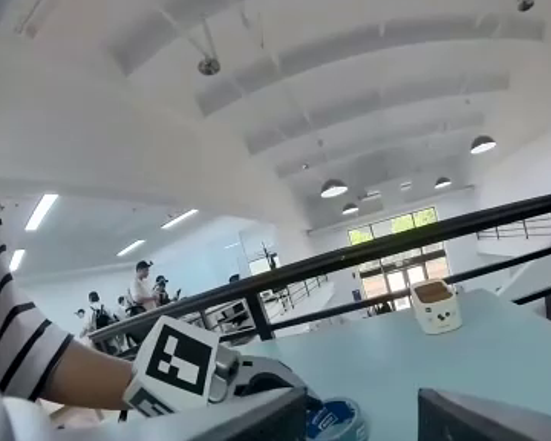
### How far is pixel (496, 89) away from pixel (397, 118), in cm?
231.4

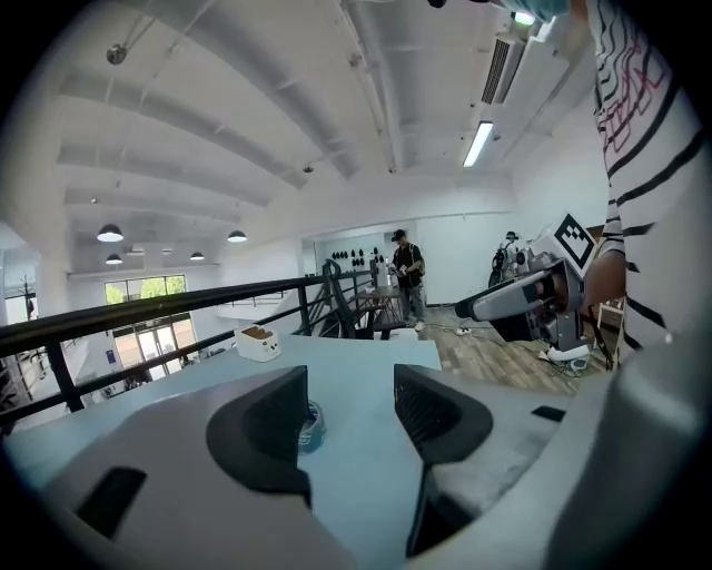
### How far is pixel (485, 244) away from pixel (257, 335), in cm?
453.0

